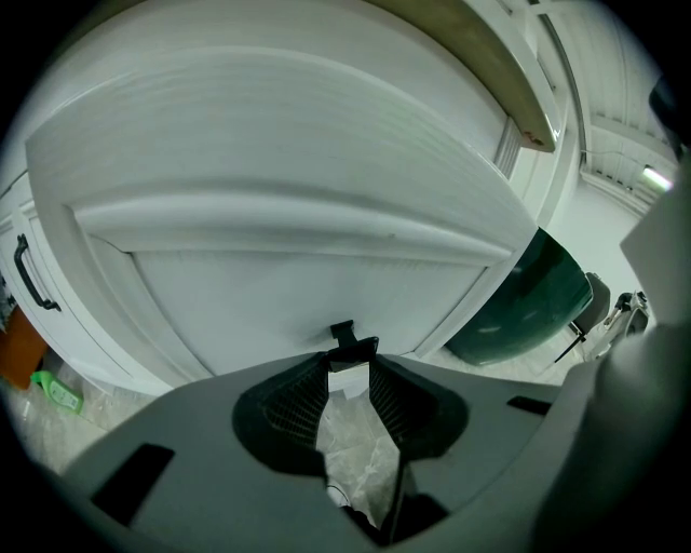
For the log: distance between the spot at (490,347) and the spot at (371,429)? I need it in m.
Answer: 0.667 meters
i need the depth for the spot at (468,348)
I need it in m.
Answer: 0.694 meters
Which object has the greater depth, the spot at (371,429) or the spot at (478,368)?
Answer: the spot at (478,368)
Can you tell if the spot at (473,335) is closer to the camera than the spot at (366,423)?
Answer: no
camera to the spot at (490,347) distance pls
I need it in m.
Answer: 0.607 meters
